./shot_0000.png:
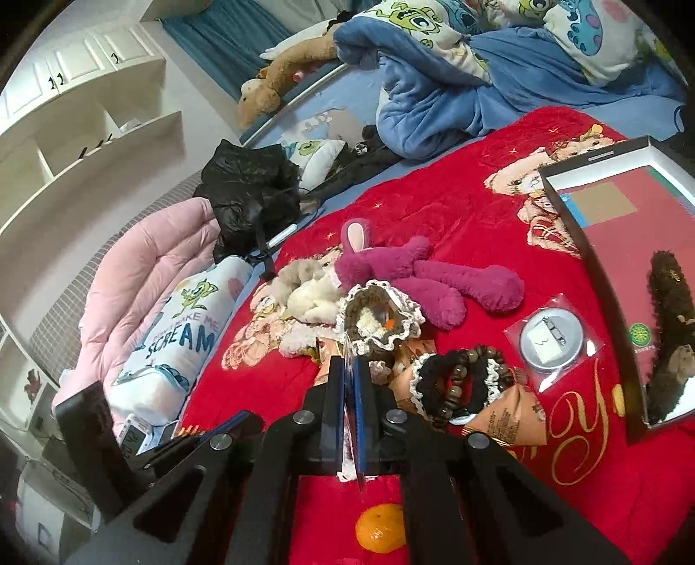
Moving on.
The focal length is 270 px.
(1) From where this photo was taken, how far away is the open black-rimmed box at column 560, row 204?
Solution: 199 mm
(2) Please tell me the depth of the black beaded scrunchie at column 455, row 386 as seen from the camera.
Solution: 169 mm
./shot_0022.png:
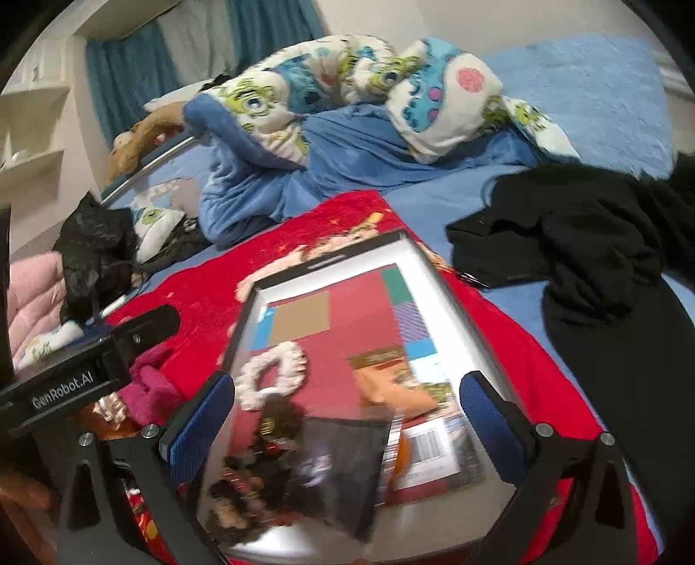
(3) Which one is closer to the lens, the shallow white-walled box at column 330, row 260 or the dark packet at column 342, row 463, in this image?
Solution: the dark packet
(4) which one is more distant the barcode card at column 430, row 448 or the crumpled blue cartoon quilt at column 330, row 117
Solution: the crumpled blue cartoon quilt
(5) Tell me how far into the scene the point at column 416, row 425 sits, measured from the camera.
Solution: 152 mm
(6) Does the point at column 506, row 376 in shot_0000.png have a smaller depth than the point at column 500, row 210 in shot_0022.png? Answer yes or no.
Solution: yes
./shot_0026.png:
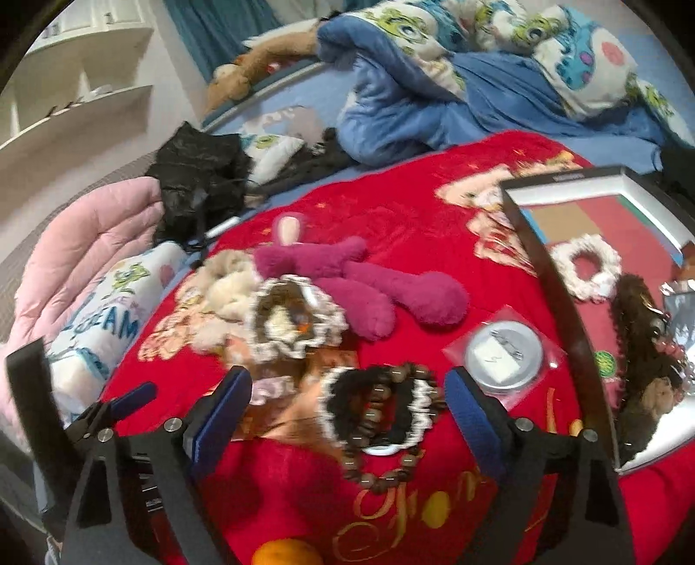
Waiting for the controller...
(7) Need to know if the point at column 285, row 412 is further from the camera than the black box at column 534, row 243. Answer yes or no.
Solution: no
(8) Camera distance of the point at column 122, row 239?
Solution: 772 mm
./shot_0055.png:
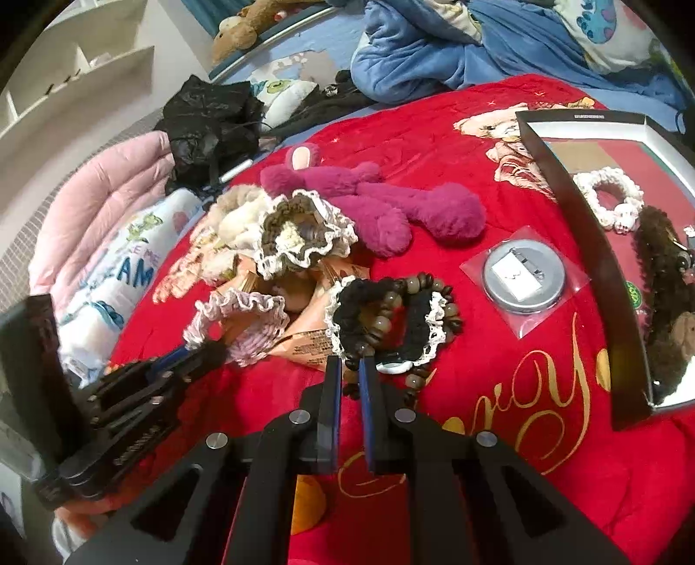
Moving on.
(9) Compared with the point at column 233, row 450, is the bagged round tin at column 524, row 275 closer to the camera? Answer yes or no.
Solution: no
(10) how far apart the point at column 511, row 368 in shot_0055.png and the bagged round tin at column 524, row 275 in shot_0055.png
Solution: 58 mm
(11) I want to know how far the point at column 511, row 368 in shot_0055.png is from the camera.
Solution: 112 mm
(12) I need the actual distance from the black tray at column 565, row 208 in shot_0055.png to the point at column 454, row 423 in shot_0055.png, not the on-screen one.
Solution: 168 mm
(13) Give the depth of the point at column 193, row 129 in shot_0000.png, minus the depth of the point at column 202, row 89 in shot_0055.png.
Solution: 416 mm
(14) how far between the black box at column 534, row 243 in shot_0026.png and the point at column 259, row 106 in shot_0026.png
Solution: 1350 mm
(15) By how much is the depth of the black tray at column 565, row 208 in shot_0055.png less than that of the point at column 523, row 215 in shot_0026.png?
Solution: 55 mm
